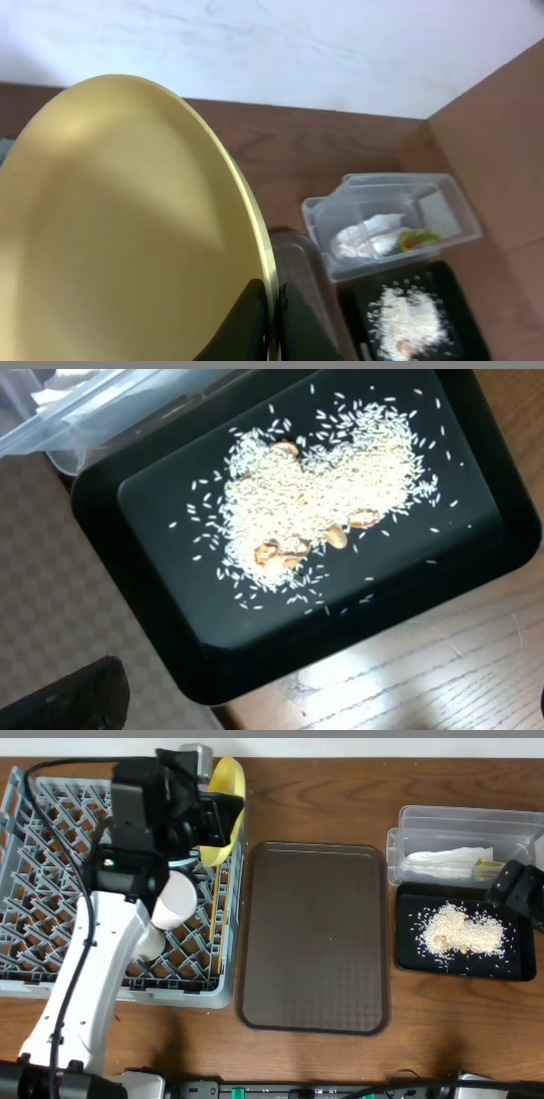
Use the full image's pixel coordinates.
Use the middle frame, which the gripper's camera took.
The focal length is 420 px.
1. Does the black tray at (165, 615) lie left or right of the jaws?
left
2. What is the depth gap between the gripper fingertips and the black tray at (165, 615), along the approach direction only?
19.4 centimetres
